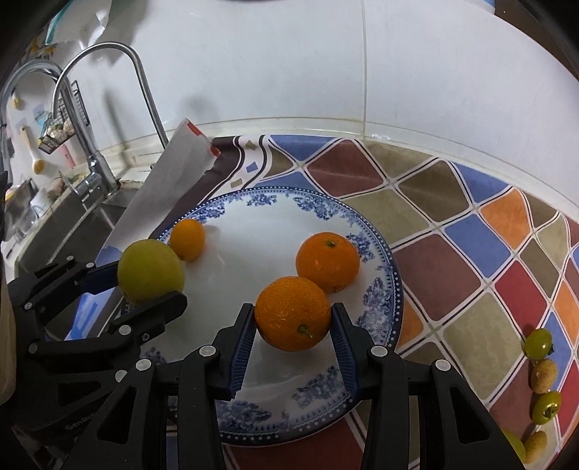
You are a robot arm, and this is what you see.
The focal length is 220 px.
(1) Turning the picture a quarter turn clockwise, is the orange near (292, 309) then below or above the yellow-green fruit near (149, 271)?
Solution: Below.
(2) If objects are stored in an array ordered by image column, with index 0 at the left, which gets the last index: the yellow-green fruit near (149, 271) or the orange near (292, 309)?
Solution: The orange.
